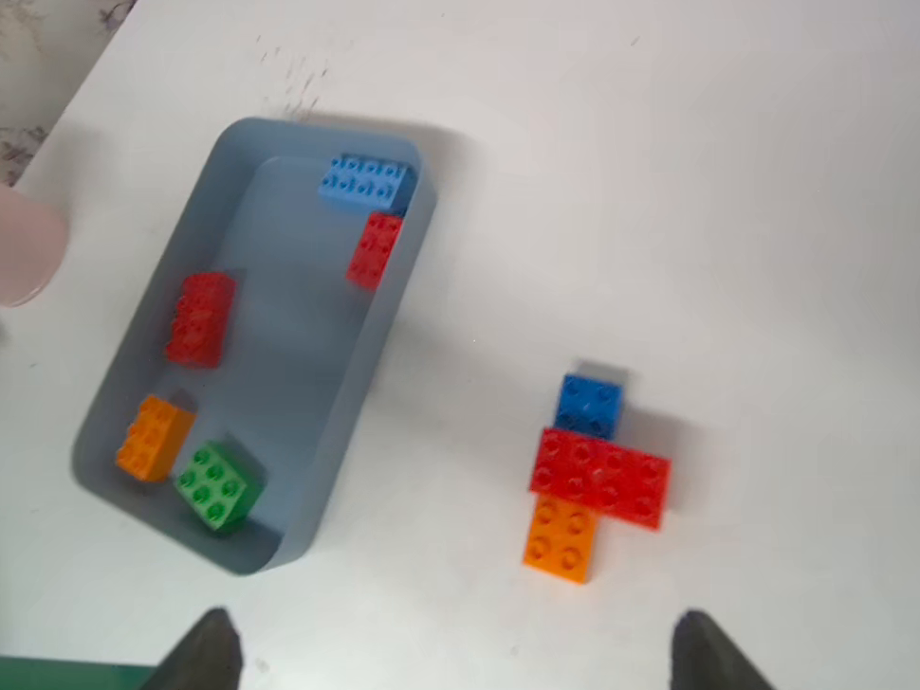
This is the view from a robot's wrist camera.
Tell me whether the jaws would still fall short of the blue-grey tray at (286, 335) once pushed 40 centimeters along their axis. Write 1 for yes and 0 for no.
0

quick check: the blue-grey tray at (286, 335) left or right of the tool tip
Left.

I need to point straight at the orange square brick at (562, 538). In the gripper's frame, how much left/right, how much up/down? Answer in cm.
Right 5.8 centimeters, down 16.4 centimeters.

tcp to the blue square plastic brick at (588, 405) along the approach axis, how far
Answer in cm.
21.5 centimeters.

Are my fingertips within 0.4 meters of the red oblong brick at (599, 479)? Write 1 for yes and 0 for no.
1

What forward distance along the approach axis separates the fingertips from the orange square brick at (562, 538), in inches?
6.8 inches.

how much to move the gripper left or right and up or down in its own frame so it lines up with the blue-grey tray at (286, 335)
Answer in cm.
Left 11.4 centimeters, down 14.4 centimeters.

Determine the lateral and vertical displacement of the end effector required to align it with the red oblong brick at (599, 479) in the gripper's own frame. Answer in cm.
Right 7.4 centimeters, down 13.2 centimeters.

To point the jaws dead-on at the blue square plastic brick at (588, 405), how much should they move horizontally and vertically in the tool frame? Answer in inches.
Right 2.9 inches, down 4.6 inches.

